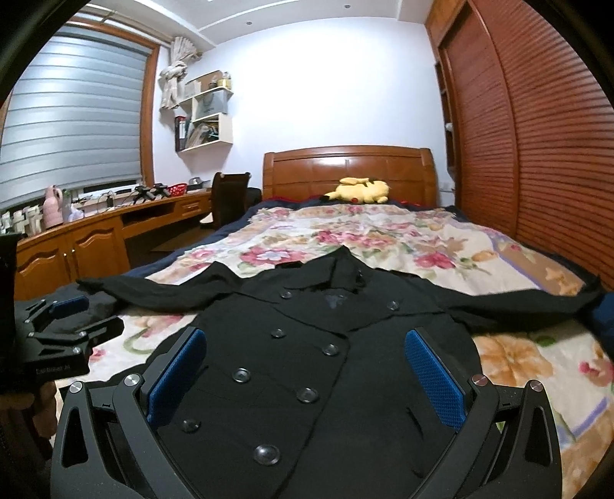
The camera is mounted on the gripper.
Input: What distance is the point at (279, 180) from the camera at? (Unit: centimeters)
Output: 188.1 cm
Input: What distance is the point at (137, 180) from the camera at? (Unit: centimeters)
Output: 146.4 cm
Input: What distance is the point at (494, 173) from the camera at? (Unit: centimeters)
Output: 89.9 cm
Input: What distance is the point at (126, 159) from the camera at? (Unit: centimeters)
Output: 130.0 cm
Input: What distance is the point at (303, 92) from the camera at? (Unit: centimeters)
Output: 169.3 cm
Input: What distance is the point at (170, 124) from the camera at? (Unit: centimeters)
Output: 166.8 cm
